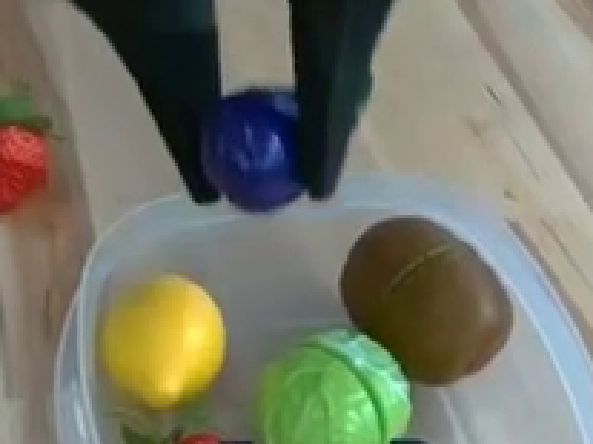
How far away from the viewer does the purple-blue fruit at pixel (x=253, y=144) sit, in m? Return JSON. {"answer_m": 0.27}
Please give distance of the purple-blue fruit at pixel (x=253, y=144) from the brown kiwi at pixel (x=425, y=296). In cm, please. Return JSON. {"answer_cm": 9}
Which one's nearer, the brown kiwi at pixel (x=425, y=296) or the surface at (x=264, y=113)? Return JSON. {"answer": "surface at (x=264, y=113)"}
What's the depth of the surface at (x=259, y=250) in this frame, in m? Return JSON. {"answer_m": 0.39}
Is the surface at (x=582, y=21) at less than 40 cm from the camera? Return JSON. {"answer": false}
